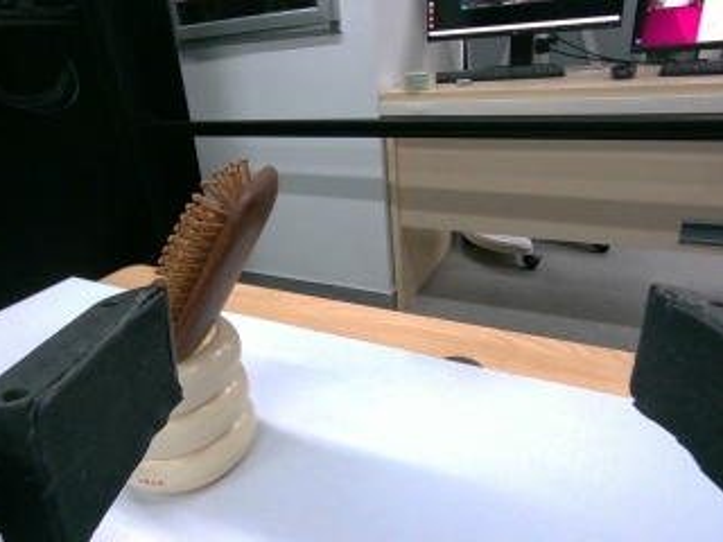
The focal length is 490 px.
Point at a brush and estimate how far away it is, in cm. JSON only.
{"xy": [211, 242], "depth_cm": 26.4}
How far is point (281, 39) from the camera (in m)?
1.467
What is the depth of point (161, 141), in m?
1.522
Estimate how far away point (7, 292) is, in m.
1.410
